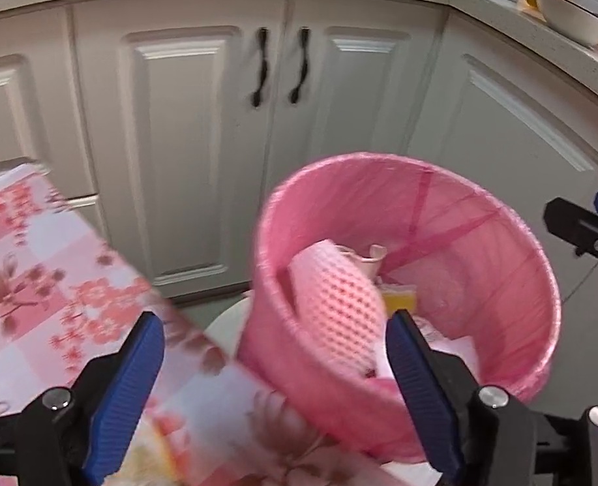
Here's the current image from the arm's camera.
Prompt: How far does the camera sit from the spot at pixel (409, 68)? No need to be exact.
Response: about 65 centimetres

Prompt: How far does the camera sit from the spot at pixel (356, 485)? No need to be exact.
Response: about 22 centimetres

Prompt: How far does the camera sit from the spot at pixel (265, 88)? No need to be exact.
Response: about 58 centimetres

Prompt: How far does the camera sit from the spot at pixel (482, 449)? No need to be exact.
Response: about 7 centimetres

